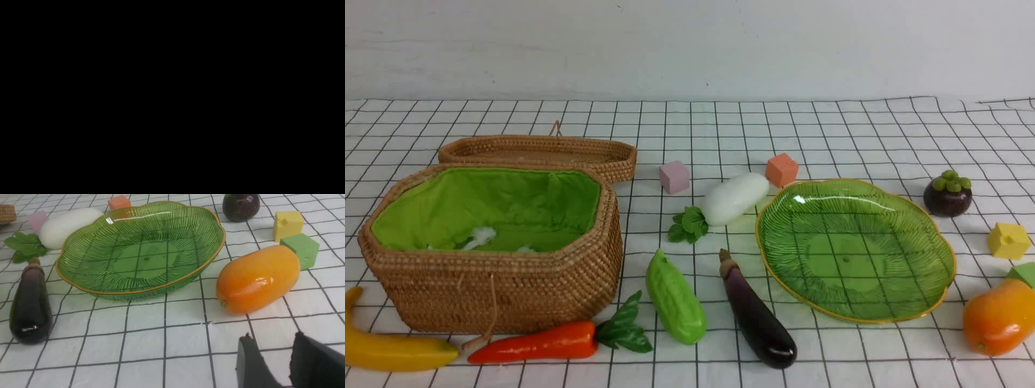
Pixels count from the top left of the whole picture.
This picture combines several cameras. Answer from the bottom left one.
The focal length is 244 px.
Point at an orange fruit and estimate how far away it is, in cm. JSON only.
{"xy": [257, 278], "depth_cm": 24.9}
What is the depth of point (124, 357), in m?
0.26
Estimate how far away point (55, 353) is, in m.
0.28
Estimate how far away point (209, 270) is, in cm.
35.0
